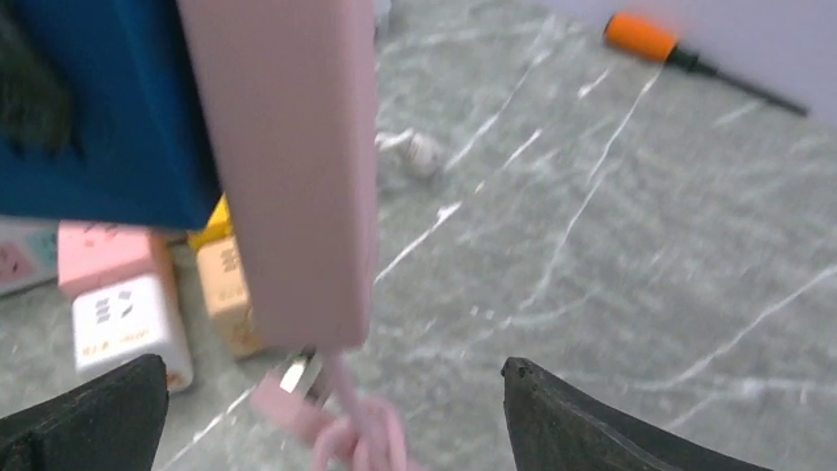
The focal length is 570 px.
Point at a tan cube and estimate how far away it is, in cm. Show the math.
Position in the image: (218, 255)
Edges: (212, 243), (242, 357)
Apparent size = √((242 - 212)² + (357 - 243)²) = 118 px
Physical size ≈ 7.7 cm
Distance from the camera = focal length · physical size / apparent size = 570 · 7.7 / 118 = 37.2 cm
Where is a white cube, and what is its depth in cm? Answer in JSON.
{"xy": [125, 315], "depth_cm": 34.1}
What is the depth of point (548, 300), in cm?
40.0
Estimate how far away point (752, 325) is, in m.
0.38
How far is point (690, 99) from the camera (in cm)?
50.3
